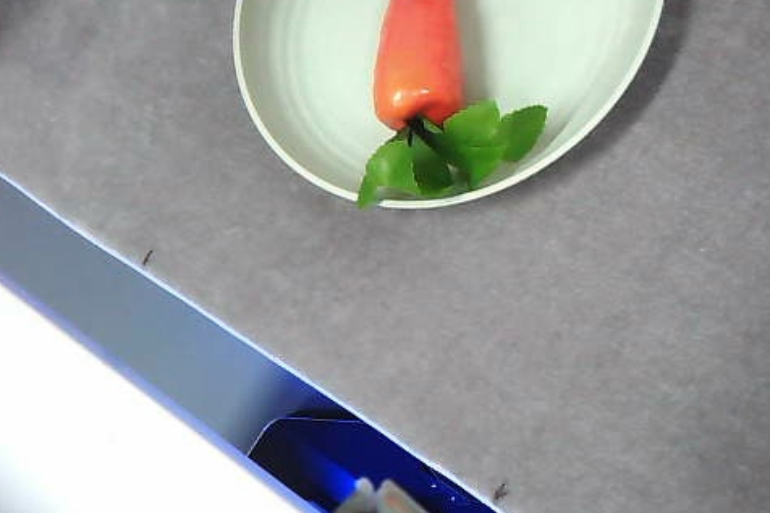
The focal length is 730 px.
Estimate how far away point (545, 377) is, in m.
0.319
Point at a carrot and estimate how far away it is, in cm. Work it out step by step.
Pixel: (419, 47)
Opposite edges: (377, 54), (460, 54)
Span in pixels = 460 − 377 = 83 px
Real span ≈ 3.6 cm
Depth = focal length × real span / span in pixels = 730 × 3.6 / 83 = 31.7 cm
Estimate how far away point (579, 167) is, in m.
0.328
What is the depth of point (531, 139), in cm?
31.0
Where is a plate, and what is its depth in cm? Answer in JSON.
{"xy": [563, 44], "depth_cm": 33.4}
